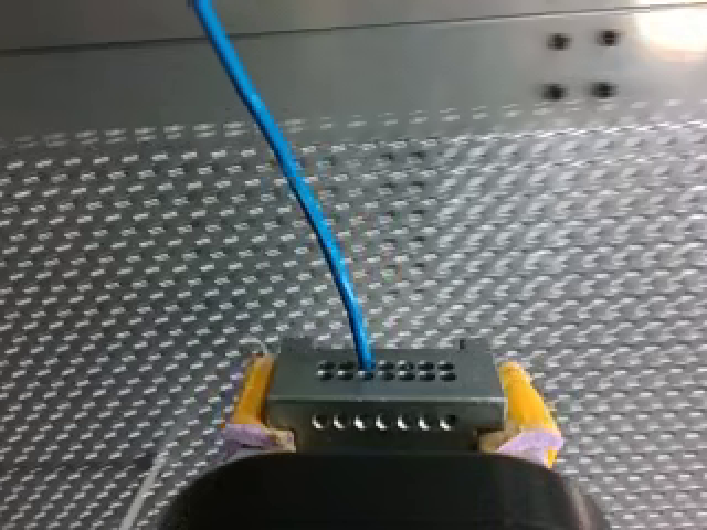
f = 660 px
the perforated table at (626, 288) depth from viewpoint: 46.3 cm
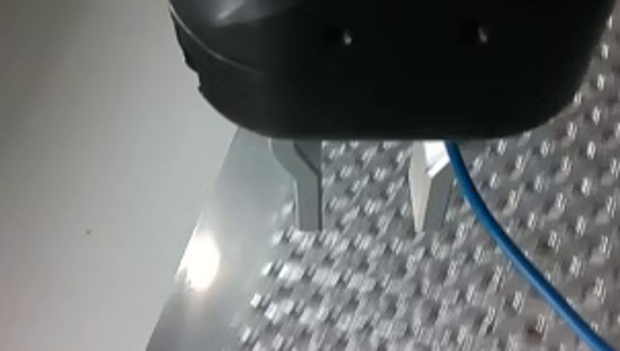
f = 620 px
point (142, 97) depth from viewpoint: 159.7 cm
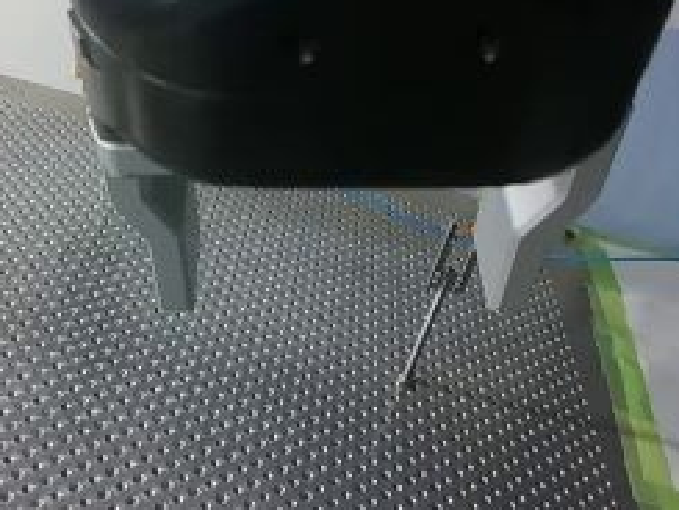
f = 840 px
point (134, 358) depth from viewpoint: 68.4 cm
